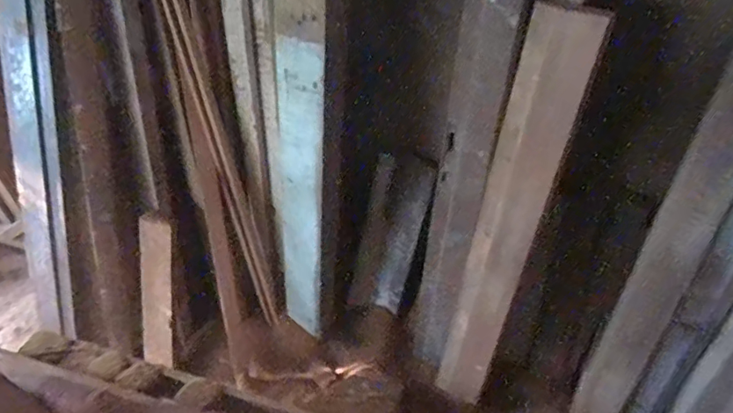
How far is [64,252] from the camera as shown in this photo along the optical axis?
1.199 m

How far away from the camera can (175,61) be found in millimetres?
998

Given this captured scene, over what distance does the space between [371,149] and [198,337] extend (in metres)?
0.639

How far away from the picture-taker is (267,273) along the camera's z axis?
130.5cm

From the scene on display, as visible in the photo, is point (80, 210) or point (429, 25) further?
point (80, 210)

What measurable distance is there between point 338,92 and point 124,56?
45.0 cm

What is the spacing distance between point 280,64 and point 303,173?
235mm

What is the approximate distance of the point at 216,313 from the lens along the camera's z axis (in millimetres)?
1296

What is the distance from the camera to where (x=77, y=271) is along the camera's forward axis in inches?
47.70

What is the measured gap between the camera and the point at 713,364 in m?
1.190

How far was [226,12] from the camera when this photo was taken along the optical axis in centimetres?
95.7

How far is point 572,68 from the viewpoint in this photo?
2.815ft

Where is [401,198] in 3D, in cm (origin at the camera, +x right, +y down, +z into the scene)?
(8.5, -2.1, 127.5)

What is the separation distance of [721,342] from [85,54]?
4.832ft

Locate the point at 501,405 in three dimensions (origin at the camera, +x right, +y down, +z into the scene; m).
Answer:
(0.331, 0.488, 1.269)

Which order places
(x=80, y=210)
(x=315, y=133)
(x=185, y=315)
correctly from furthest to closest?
(x=185, y=315) → (x=80, y=210) → (x=315, y=133)

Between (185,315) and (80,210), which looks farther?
(185,315)

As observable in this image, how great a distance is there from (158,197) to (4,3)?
1.501ft

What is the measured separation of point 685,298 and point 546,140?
49.2 centimetres

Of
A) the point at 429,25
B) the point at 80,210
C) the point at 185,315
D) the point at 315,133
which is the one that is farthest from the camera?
the point at 185,315

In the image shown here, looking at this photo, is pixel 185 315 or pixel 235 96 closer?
pixel 235 96

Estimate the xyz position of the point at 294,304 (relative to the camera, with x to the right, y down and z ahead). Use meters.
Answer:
(-0.188, 0.257, 1.356)

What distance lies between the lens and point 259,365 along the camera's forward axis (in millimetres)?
1348
